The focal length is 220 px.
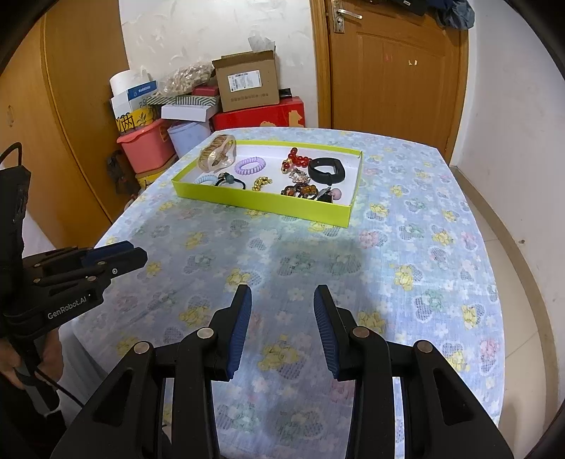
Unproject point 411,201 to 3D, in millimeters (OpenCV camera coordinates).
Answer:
(192, -53, 275)

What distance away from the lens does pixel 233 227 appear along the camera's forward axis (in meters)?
0.270

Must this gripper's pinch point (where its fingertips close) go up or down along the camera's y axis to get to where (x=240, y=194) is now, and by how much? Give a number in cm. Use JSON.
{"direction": "up", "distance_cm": 9.2}

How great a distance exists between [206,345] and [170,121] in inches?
40.91

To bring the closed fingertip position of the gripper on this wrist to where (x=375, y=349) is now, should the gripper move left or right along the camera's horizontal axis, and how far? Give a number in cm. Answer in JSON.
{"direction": "right", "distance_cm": 3.3}

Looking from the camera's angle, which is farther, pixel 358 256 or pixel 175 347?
pixel 358 256

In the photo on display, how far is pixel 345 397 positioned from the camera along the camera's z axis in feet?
0.427

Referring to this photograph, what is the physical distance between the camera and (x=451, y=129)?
2.966ft

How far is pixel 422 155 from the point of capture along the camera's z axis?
0.371 m

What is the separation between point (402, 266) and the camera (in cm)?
20.5

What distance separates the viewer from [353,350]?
0.070 meters

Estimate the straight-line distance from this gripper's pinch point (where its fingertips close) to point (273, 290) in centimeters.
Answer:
7.8

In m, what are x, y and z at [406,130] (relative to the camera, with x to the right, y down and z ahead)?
(0.705, -0.597, 0.960)

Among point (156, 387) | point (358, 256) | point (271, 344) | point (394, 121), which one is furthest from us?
point (394, 121)

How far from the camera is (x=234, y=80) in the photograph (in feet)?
2.323

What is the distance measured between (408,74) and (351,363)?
4.105 ft

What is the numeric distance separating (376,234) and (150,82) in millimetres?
1169

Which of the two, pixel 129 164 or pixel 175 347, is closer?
pixel 175 347

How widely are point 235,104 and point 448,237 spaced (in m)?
0.898

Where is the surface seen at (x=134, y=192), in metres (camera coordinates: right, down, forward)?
(-0.699, -0.214, 0.847)

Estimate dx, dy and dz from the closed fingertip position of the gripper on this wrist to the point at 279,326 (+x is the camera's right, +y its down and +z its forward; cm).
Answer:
(-0.2, 4.2, 5.1)

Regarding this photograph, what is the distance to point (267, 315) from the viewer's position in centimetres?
18.8

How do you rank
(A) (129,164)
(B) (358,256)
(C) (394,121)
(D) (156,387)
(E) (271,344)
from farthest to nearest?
(C) (394,121) → (A) (129,164) → (B) (358,256) → (E) (271,344) → (D) (156,387)

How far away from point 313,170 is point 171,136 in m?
0.781

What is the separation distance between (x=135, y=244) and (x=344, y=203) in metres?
0.306

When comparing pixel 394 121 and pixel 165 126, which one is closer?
pixel 165 126

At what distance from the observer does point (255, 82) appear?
0.722 metres
